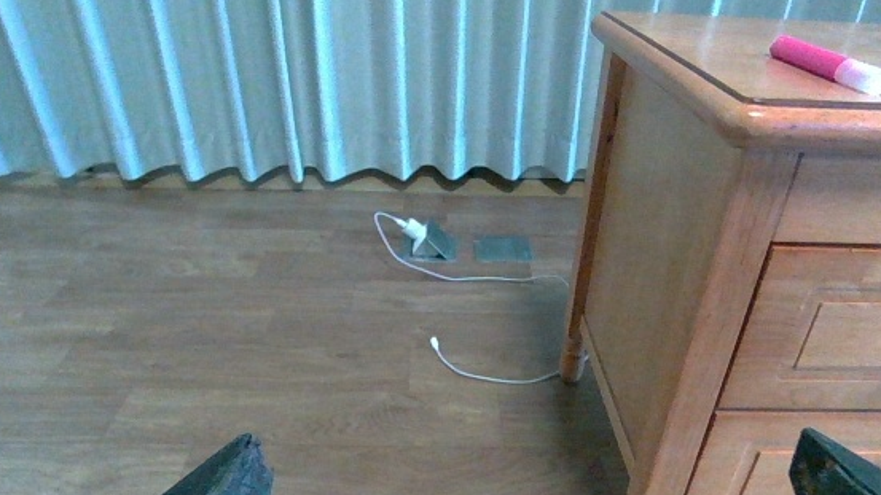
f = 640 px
**Question:** How far left or right should I steer the arm to line up with the pink marker, in cm? No need to be exact. Number only. Positive means right.
**Answer:** +24

**Question:** What's the distance from my viewpoint to the pink marker, in cm? No need to be exact. Number only.
**Answer:** 42

**Question:** in gripper-cam coordinates, is the pink marker an up move or a down move?
**Answer:** up

